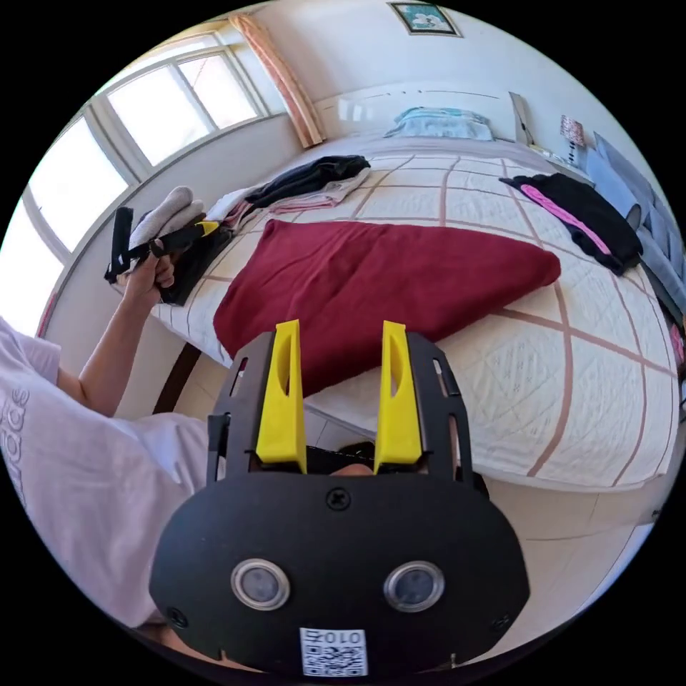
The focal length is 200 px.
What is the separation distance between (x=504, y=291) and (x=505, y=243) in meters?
0.100

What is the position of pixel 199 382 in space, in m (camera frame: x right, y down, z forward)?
(-1.003, 0.230, 1.179)

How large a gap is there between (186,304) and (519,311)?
71.9 centimetres

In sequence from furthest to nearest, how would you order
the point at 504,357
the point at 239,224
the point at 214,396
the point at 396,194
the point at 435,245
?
1. the point at 214,396
2. the point at 239,224
3. the point at 396,194
4. the point at 435,245
5. the point at 504,357

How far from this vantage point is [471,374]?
0.578 feet

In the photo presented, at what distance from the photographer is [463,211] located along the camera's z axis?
0.955ft

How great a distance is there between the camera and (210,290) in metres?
0.418

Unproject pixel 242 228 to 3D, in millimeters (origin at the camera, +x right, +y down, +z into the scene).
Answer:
(-346, -420, 568)

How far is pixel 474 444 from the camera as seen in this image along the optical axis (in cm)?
15.8

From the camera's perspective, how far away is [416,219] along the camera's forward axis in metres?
0.311

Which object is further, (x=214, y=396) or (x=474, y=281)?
(x=214, y=396)

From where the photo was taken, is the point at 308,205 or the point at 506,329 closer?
the point at 506,329

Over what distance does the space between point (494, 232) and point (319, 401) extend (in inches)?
15.37

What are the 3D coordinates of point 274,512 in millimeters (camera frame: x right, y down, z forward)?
(-18, 43, 40)

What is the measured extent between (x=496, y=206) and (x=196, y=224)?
0.777 meters

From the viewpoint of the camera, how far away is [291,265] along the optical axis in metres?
0.305

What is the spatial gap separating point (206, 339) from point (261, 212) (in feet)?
1.658

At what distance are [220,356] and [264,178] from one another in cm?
149.1

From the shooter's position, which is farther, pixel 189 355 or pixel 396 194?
pixel 189 355

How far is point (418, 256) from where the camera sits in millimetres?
240

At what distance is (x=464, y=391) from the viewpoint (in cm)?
17.3

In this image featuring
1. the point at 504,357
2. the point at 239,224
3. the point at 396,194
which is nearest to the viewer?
the point at 504,357

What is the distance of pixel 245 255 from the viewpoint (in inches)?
17.09
